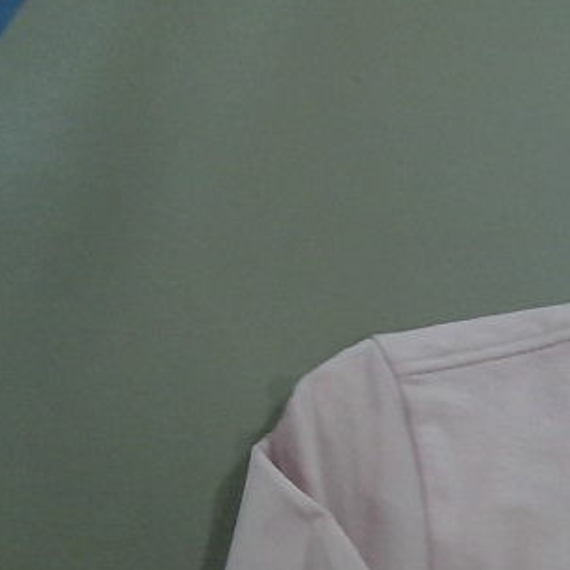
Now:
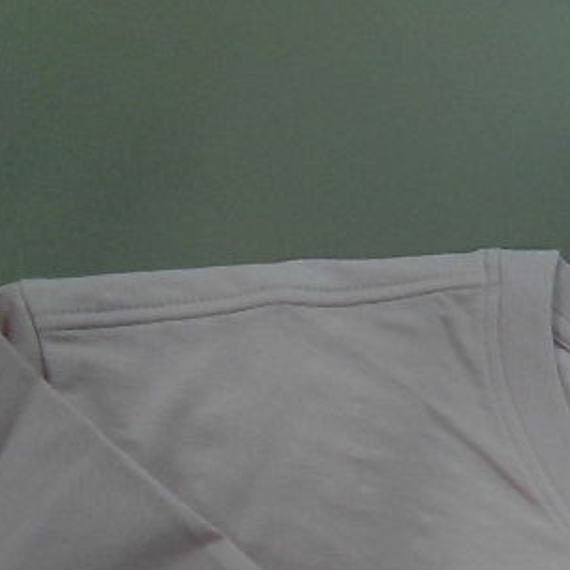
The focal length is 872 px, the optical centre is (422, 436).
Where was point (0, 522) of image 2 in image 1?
[393, 538]
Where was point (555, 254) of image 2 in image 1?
out of view
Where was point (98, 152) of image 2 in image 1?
[408, 218]
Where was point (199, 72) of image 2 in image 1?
[475, 138]
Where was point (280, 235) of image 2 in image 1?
[565, 277]
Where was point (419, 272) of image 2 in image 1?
out of view
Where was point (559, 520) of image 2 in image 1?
out of view
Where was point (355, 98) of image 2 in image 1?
out of view
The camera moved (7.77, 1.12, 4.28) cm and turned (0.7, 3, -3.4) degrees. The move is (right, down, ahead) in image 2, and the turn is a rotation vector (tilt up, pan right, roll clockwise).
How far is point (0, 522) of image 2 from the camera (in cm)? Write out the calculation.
Same point in image 1: (393, 538)
Lens distortion: small
With the camera's turn undone = (393, 538) rotated by (-0.7, -3, 3.4) degrees = (341, 546)
Disparity in x = 341 - 0 = 341 px
Pixels from centre = 341 - 422 = -81 px
Depth = (focal length × move right - pixels from centre × move ahead) / disparity = (872 × 7.77 - (-81) × 4.28) / 341 = (6775.44 - (-346.68)) / 341 = 7122.12 / 341 = 20.9 cm
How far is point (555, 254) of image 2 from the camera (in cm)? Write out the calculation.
Same point in image 1: out of view, so can't triangulate
Estimated depth ≈ 27.5 cm
